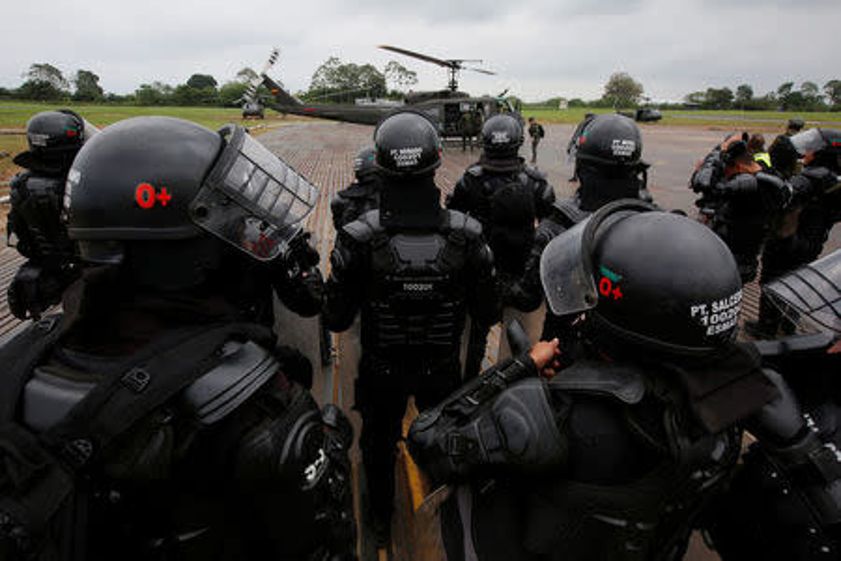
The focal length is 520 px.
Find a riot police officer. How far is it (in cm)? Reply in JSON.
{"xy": [404, 296], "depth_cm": 199.1}
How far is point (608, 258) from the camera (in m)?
1.25
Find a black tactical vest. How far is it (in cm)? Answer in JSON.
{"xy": [415, 287], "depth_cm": 197.1}
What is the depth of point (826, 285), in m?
1.48
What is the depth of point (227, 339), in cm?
119.7
